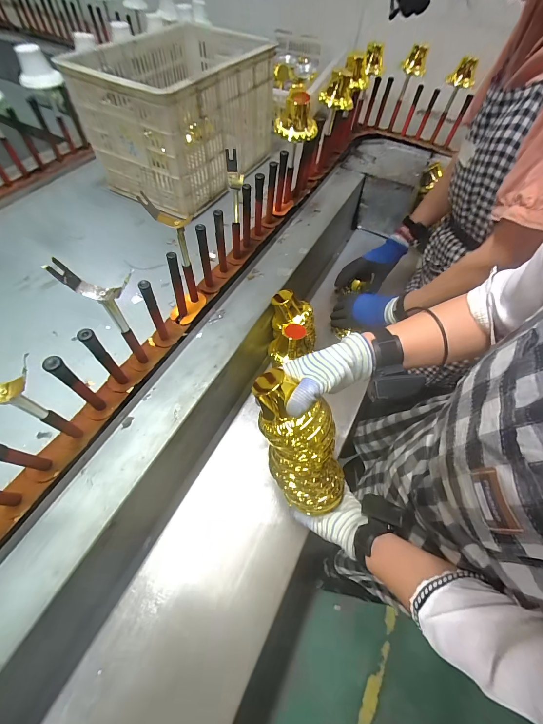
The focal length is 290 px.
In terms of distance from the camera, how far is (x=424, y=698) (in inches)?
36.00

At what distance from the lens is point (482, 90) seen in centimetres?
59.9

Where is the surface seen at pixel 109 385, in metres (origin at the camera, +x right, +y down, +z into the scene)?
(-0.273, 0.039, 0.486)

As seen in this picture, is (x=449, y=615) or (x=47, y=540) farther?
(x=47, y=540)

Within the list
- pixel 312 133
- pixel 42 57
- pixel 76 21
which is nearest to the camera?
pixel 312 133

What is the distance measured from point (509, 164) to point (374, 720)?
1487 mm

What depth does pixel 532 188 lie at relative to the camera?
0.370m

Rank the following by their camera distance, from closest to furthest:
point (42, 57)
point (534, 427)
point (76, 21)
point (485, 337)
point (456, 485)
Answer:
1. point (534, 427)
2. point (456, 485)
3. point (485, 337)
4. point (42, 57)
5. point (76, 21)

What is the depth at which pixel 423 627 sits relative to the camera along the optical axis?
1.015 ft

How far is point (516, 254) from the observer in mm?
413

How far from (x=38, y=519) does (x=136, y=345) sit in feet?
0.920

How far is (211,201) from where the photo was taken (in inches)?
30.99

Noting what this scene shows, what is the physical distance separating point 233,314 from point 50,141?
782 millimetres

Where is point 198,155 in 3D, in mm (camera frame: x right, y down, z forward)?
(-175, -491, 687)

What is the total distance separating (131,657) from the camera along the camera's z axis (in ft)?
1.588

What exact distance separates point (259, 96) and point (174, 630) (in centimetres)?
117.3

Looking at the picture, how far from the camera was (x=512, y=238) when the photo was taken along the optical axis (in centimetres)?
41.2

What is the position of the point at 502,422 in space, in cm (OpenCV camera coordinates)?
(17.4, 4.5, 21.7)

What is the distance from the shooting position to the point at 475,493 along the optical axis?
23.7 centimetres

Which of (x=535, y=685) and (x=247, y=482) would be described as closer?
(x=535, y=685)

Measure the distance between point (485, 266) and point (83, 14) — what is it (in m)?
1.970

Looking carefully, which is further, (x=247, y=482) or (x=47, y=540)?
(x=247, y=482)

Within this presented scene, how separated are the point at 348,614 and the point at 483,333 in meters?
1.132
